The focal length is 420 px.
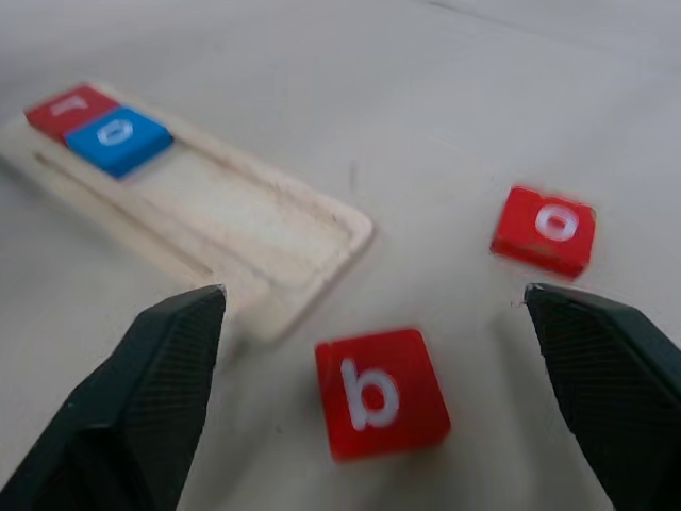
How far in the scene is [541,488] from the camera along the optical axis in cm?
9.2

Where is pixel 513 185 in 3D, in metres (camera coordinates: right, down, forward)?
(0.068, -0.027, 0.160)

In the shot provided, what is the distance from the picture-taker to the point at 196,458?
102mm

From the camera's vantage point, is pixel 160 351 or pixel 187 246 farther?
pixel 187 246

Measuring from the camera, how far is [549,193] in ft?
0.515

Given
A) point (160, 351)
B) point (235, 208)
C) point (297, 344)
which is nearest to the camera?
point (160, 351)

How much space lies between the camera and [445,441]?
0.101 m

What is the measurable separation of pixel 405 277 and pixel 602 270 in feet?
0.211

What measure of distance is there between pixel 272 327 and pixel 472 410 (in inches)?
2.33

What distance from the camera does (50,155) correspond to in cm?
17.6

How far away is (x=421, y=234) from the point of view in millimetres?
147

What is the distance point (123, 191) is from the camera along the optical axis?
6.29 inches

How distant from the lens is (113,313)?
129mm

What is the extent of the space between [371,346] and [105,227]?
4.21 inches

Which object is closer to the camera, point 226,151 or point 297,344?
point 297,344

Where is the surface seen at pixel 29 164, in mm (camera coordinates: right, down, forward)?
(-129, -38, 174)

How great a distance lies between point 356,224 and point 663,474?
107 mm

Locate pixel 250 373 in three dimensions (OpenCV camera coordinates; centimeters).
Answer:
(-2.3, 3.3, 11.6)

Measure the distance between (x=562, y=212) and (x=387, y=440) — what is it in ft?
0.322

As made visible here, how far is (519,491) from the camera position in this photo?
9.2 cm

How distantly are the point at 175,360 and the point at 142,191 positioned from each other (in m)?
0.112

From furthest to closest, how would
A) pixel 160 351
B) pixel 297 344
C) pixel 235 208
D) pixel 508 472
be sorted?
pixel 235 208
pixel 297 344
pixel 508 472
pixel 160 351

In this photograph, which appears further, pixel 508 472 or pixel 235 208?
pixel 235 208
